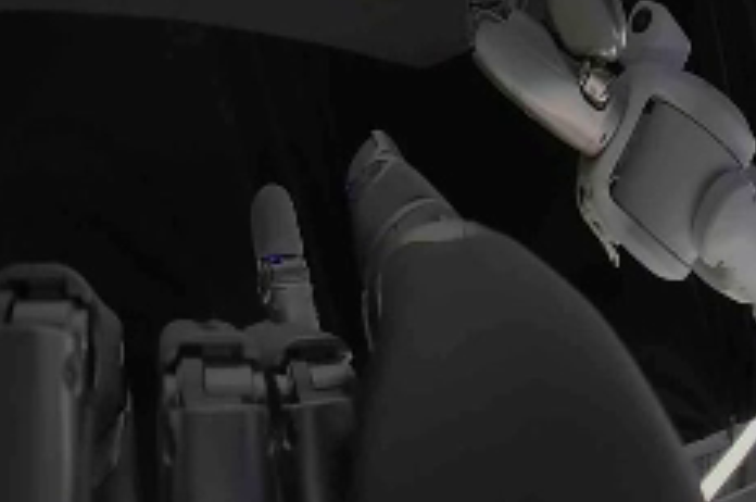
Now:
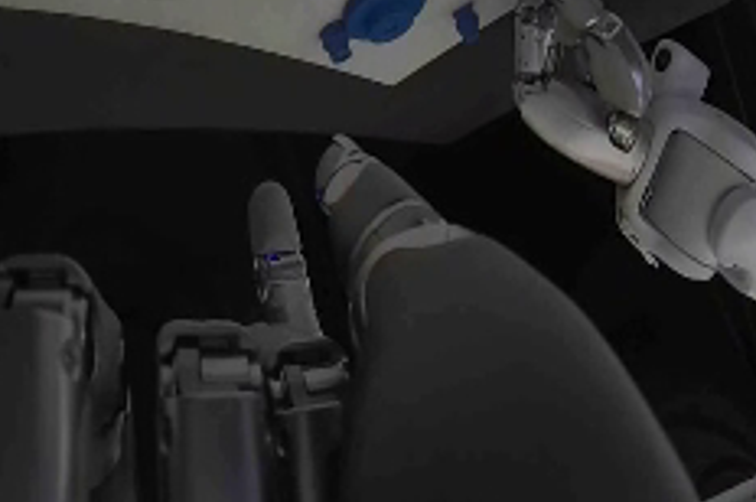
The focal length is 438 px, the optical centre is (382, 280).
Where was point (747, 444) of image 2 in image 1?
[702, 407]
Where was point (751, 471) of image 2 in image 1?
[702, 432]
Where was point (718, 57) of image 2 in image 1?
[704, 23]
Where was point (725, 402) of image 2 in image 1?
[682, 362]
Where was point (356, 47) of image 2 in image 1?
out of view
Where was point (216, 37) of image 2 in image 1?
out of view
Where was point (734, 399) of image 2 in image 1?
[692, 360]
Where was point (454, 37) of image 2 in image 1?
out of view
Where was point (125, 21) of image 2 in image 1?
out of view
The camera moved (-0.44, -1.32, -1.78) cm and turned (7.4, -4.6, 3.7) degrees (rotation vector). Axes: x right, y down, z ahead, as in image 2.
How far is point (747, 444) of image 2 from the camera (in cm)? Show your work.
In image 1: (702, 407)
Lens distortion: too large to triangulate
Depth by eye ≈ 106.2 cm
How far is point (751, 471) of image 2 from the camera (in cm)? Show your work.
In image 1: (702, 432)
Lens distortion: too large to triangulate
Depth by eye ≈ 107.9 cm
